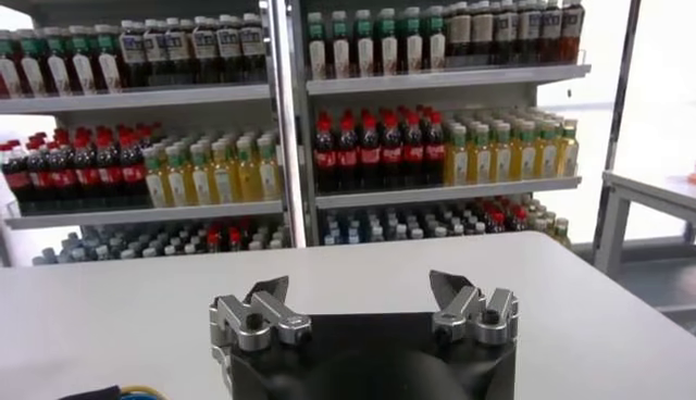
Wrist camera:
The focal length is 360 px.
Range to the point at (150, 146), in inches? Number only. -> 47.1
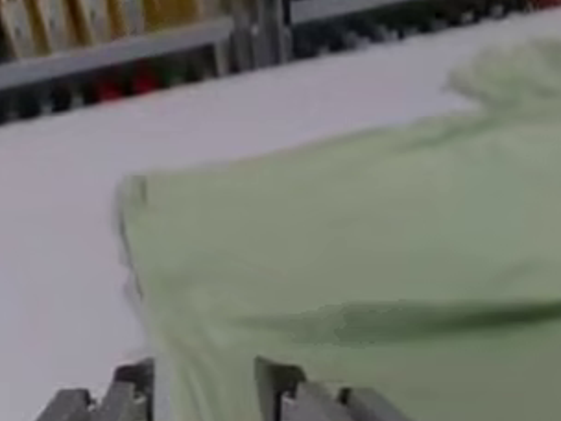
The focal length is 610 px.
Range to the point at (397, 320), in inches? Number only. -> 13.8
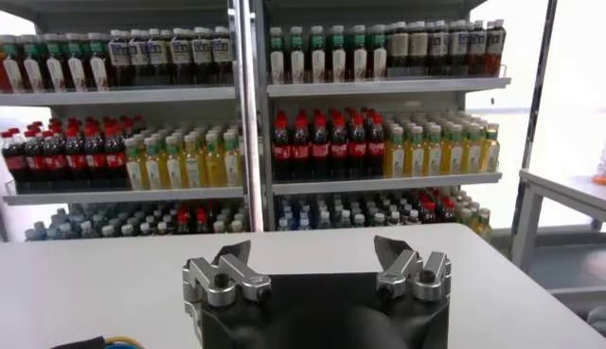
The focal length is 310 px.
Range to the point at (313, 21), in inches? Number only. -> 53.3
